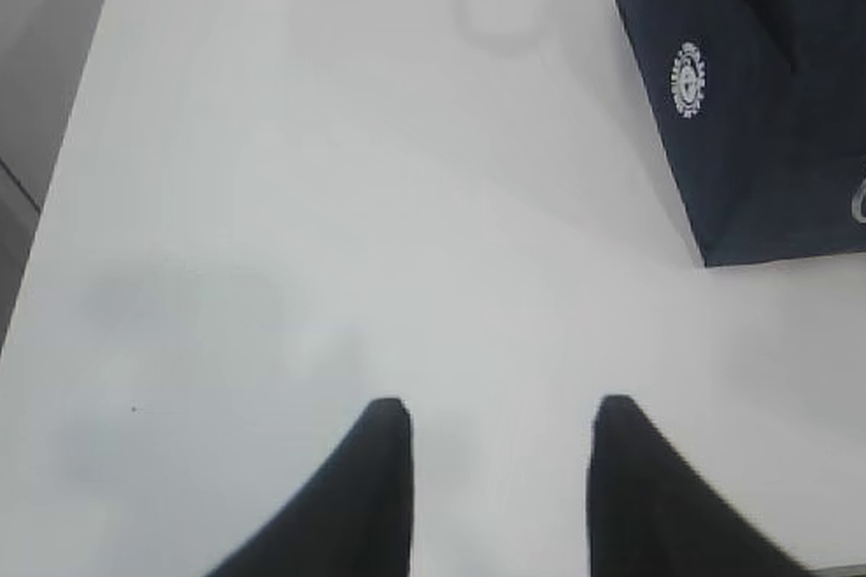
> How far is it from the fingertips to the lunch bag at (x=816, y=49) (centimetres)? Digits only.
24.3
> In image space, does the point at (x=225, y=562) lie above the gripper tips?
no
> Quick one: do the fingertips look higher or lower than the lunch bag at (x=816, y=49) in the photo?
lower
